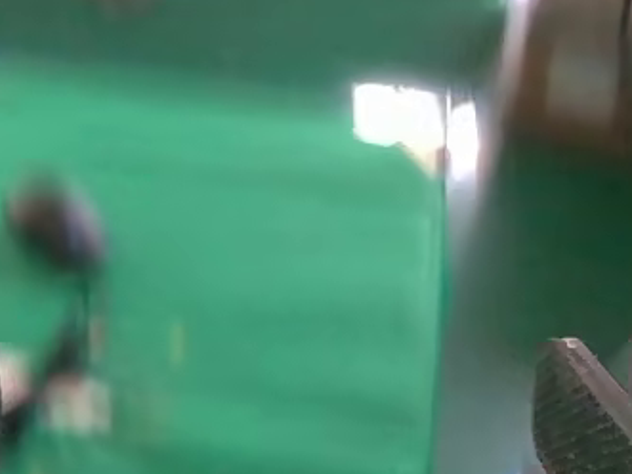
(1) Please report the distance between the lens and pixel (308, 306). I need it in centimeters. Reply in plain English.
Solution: From the lens, pixel (308, 306) is about 64.4 cm away.
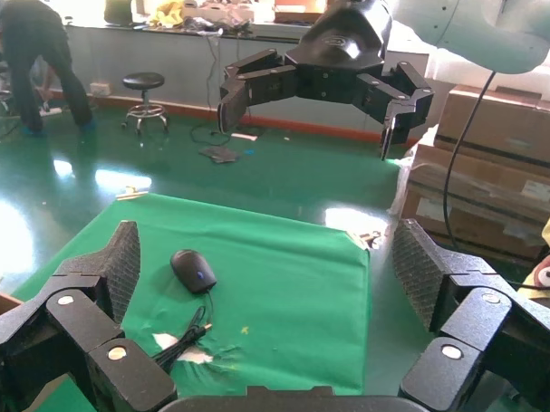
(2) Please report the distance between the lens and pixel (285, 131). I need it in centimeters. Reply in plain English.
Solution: From the lens, pixel (285, 131) is about 342.0 cm away.
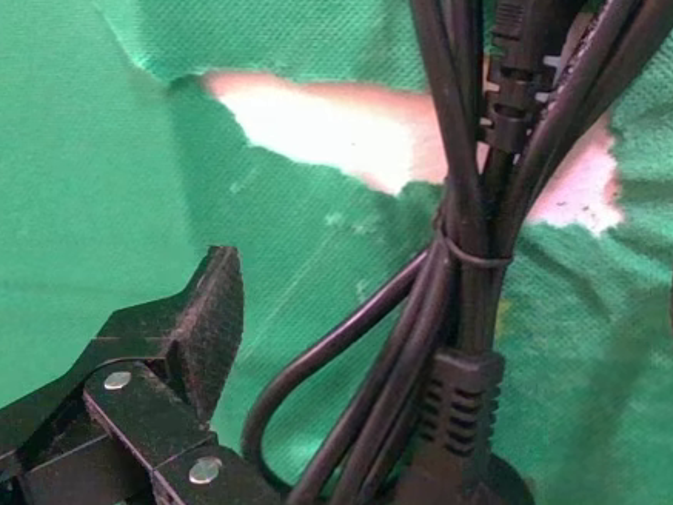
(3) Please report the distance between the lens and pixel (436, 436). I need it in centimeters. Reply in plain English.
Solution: From the lens, pixel (436, 436) is about 16.4 cm away.
